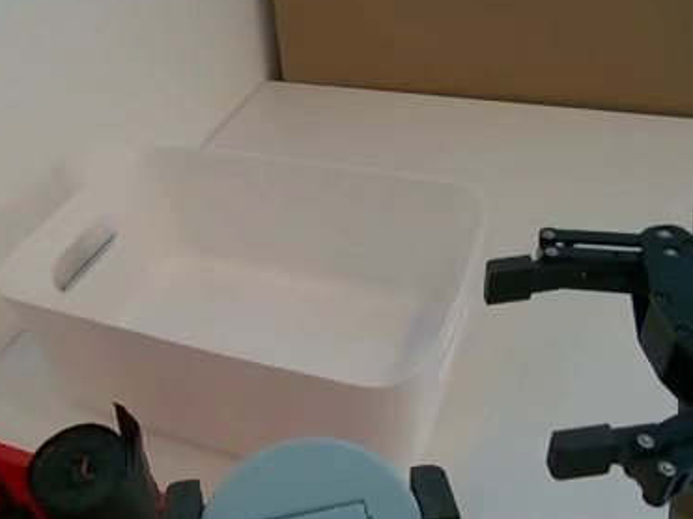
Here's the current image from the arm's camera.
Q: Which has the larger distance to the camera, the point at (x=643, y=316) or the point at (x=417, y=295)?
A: the point at (x=417, y=295)
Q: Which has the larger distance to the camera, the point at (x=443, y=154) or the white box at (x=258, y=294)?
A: the point at (x=443, y=154)
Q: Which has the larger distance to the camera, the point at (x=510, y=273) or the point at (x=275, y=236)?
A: the point at (x=275, y=236)
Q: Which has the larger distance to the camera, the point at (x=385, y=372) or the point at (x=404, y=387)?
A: the point at (x=385, y=372)
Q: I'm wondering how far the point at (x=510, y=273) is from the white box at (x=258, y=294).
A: 35.1cm
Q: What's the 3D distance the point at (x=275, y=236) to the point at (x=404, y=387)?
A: 24.7cm
